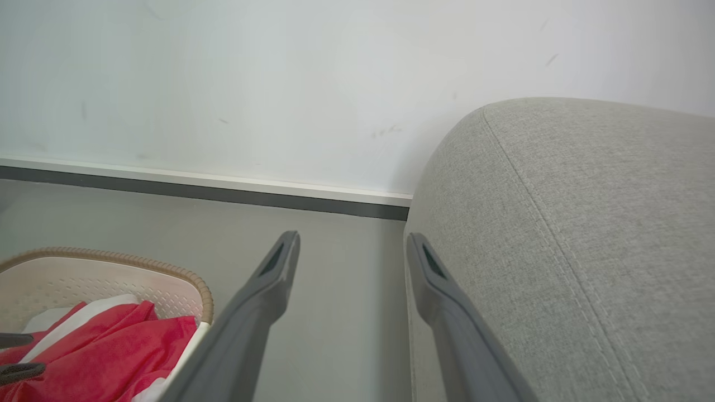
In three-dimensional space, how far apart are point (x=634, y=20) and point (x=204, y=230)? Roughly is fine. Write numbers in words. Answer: seventy-six centimetres
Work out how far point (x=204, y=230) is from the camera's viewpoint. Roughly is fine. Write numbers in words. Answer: fifty-four centimetres
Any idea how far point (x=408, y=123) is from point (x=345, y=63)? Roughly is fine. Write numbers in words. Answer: fourteen centimetres
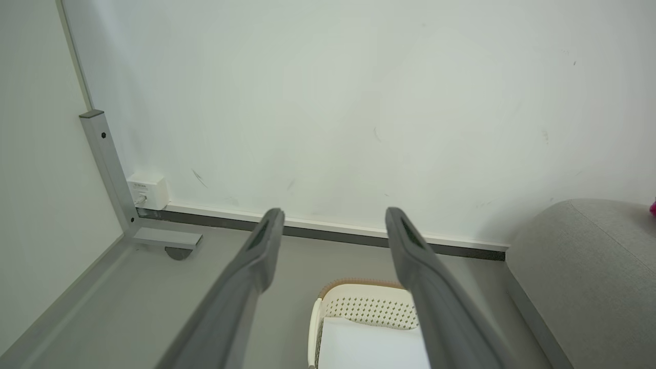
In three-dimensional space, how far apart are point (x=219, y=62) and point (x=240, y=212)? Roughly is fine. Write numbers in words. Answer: forty-one centimetres
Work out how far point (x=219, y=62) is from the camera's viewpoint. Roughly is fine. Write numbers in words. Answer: fifty-five centimetres
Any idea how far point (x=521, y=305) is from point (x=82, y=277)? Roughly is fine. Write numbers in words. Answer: one hundred three centimetres
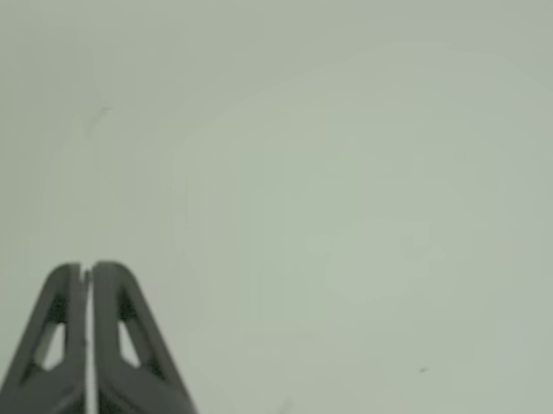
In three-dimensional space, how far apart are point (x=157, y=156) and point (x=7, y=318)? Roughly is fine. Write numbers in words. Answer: twenty-seven centimetres
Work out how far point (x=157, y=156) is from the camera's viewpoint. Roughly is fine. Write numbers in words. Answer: sixty-three centimetres
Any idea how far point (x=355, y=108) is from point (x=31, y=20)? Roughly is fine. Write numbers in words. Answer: thirty centimetres
